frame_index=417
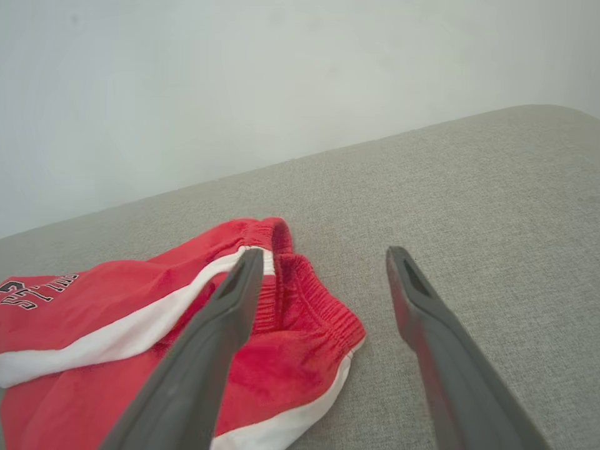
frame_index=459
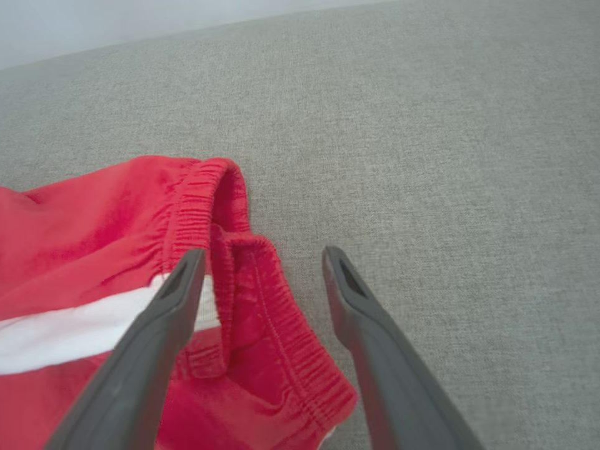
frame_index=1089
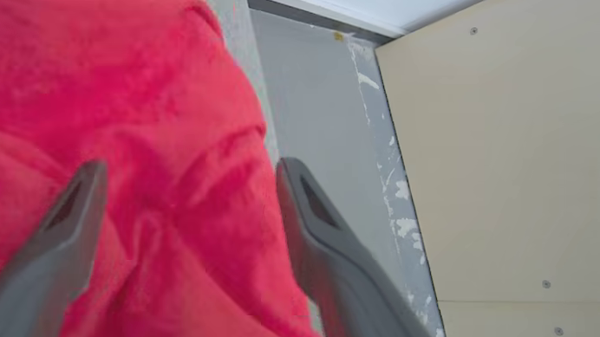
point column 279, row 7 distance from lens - 74.1 cm
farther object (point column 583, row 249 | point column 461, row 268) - Point column 461, row 268
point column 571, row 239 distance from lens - 72.3 cm
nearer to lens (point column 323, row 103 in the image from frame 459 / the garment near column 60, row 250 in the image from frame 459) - The garment near column 60, row 250 in the image from frame 459
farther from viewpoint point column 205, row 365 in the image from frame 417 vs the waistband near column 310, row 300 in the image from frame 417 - The waistband near column 310, row 300 in the image from frame 417
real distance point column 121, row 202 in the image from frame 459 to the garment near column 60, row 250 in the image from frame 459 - 4.0 cm
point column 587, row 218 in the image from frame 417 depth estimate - 19.4 cm
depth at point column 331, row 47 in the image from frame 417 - 50.0 cm
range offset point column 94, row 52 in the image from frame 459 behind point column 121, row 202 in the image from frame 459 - 14.2 cm
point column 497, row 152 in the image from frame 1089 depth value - 80.8 cm
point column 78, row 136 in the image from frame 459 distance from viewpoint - 22.1 cm
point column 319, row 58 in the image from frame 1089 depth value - 84.2 cm
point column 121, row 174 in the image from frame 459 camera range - 16.8 cm
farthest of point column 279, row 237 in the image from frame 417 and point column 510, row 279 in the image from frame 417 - Point column 279, row 237 in the image from frame 417
